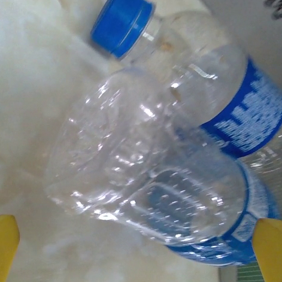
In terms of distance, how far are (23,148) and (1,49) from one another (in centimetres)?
4.5

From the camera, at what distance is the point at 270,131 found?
5.16 inches

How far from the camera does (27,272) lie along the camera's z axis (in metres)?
0.113

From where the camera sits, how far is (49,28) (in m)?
0.113

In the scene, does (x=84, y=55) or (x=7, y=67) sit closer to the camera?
(x=7, y=67)

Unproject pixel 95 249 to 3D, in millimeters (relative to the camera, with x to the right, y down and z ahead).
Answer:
(-26, 63, 135)

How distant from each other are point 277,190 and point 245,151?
0.245ft

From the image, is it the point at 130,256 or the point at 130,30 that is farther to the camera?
the point at 130,256

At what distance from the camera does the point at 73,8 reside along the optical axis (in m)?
0.120

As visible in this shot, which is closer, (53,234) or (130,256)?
(53,234)

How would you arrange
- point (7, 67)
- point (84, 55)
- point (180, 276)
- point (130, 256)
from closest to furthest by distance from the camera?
point (7, 67)
point (84, 55)
point (130, 256)
point (180, 276)

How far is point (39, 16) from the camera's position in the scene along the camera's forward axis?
110 millimetres

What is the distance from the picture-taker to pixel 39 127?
0.371 ft

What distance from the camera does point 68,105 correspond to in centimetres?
12.1

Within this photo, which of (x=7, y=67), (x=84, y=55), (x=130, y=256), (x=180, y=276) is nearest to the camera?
(x=7, y=67)

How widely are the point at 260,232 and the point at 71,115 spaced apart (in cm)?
10.0

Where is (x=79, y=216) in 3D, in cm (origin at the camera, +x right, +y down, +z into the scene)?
(-3.4, 4.2, 12.8)

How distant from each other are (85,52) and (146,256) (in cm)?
13.5

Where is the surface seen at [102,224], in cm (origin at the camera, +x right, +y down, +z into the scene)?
(-2.3, 4.9, 13.7)

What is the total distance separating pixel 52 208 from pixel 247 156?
0.114 meters

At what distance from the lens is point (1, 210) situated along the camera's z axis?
10.5 cm

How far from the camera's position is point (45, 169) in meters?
0.116
